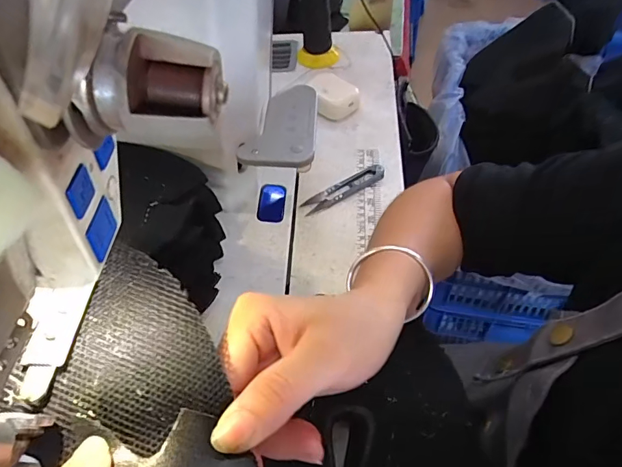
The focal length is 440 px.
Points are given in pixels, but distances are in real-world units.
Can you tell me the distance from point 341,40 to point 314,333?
57.7cm

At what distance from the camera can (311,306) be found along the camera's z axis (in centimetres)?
20.7

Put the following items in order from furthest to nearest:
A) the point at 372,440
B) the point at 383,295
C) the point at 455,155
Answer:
the point at 455,155, the point at 372,440, the point at 383,295

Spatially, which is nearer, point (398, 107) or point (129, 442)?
point (129, 442)

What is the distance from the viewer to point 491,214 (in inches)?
13.67

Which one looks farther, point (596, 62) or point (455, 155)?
point (596, 62)

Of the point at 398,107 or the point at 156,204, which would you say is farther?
the point at 398,107

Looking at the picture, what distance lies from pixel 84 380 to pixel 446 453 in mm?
234

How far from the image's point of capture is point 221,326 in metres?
0.388

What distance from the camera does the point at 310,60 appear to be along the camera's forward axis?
0.628 metres

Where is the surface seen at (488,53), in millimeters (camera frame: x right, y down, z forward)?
(348, -354, 863)

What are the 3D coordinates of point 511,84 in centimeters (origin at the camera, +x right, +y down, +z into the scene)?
(39.5, -29.3, 86.5)

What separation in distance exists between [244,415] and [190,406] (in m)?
0.022

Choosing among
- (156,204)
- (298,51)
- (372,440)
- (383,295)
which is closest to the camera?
(383,295)

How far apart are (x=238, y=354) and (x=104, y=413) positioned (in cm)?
5.6

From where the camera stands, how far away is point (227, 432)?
169 mm

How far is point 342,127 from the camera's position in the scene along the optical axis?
0.546m

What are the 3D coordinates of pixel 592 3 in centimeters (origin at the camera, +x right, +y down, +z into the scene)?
(50.4, -41.2, 78.8)

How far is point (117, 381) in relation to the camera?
177mm

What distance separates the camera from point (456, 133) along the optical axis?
0.762 meters

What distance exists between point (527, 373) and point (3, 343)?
0.955ft

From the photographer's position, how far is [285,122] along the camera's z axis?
0.419 m

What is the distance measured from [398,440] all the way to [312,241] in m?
0.206
